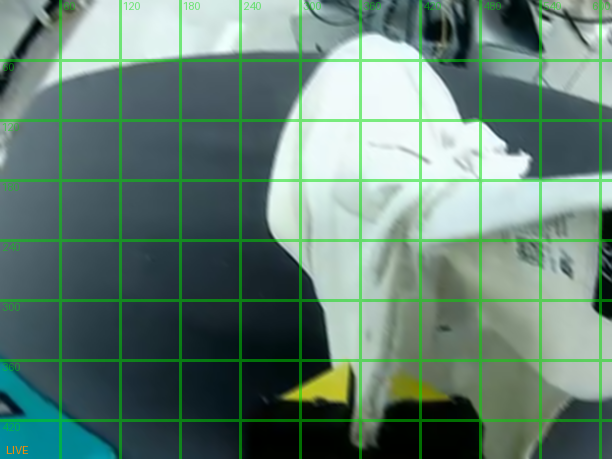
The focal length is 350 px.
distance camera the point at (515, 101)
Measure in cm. 26 cm
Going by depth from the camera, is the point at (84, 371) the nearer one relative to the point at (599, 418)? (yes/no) no
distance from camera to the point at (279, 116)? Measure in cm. 30 cm
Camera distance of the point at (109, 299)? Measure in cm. 29 cm
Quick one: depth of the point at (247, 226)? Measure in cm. 28 cm
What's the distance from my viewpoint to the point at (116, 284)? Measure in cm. 29 cm
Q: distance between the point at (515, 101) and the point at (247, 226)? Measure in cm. 26 cm
